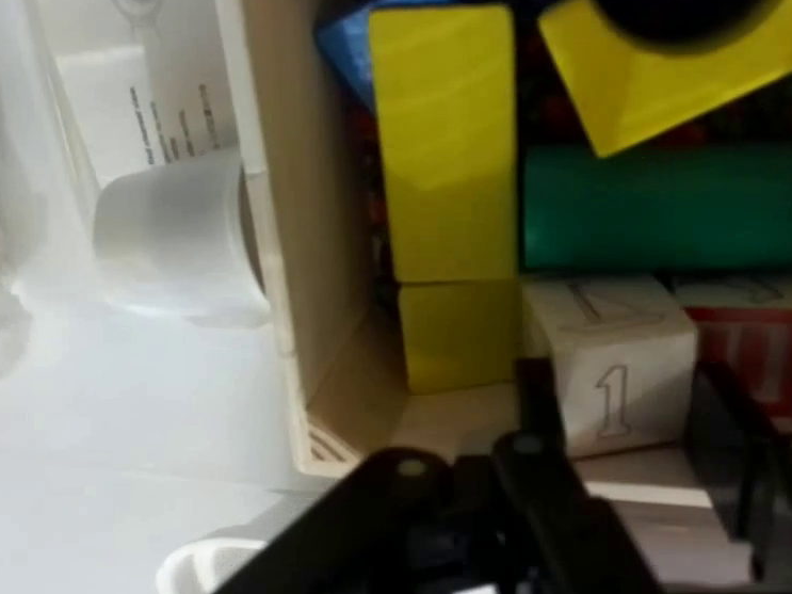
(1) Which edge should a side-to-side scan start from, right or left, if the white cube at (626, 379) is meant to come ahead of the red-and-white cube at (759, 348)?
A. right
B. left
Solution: B
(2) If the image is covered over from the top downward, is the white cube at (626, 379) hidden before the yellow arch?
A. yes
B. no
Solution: B
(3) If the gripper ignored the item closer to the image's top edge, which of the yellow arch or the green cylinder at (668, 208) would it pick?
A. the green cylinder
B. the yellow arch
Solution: A
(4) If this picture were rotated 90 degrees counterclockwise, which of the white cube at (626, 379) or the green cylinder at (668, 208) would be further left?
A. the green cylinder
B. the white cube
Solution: A
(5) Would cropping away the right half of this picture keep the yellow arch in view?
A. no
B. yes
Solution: A
